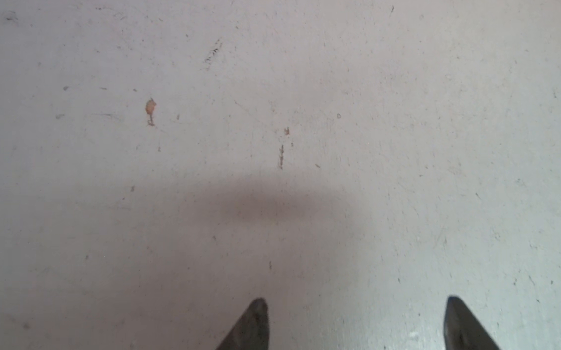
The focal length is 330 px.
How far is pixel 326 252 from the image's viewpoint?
149 mm

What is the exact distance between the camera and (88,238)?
14.6cm

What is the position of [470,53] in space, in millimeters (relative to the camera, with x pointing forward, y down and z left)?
(166, -65, -109)

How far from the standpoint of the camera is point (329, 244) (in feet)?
0.490

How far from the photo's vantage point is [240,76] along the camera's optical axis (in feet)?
0.515

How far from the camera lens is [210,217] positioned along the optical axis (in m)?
0.149

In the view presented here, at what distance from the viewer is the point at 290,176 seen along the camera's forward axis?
152 mm

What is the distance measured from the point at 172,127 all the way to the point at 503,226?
0.164 m

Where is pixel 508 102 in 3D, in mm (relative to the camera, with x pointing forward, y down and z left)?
(164, -38, -129)

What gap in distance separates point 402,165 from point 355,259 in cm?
4.7

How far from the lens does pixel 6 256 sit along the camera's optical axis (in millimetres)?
144

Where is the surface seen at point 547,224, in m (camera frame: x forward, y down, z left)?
(0.156, 0.026, -0.143)

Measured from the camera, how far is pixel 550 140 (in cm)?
16.3

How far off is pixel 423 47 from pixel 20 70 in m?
0.179

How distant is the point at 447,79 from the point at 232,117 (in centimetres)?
11.3

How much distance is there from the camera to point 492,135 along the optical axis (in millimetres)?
161

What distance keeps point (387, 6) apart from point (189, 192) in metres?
0.132
